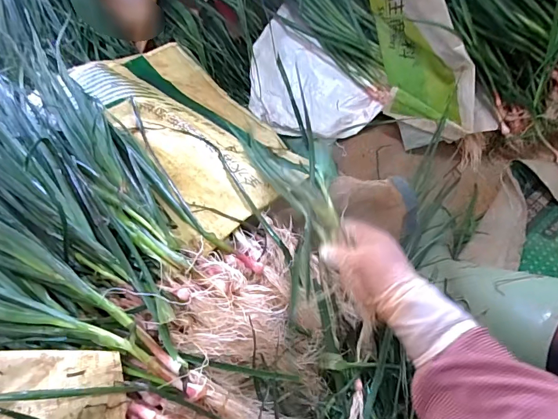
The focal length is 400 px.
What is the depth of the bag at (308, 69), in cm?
81.6
